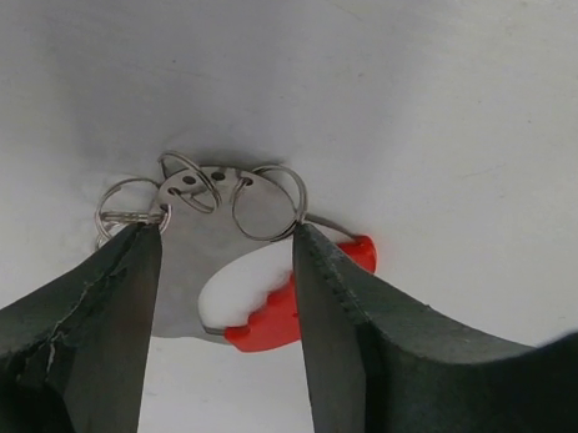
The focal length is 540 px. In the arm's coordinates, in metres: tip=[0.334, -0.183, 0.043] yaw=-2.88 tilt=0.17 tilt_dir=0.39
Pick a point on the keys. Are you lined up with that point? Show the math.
Keys: at (205, 240)
Spot straight below the gripper: (235, 180)
Offset right in the image ≈ -0.011 m
Offset up in the image ≈ -0.038 m
Image right, in the arm's axes = (cos(yaw), sin(yaw)) = (cos(-2.88), sin(-2.88)) = (-0.966, -0.259)
Image up, in the arm's axes = (-sin(yaw), cos(yaw)) = (0.259, -0.966)
Move = offset right · image right + offset up · image up = -0.011 · (-0.966, -0.259) + (-0.038) · (0.259, -0.966) = (0.001, 0.040) m
Goal = tip + move = (0.334, -0.183) + (0.001, 0.040) = (0.335, -0.143) m
Distance to move = √(0.001² + 0.040²) = 0.040 m
Lined up (within 0.02 m)? 0.040 ≥ 0.02, so no
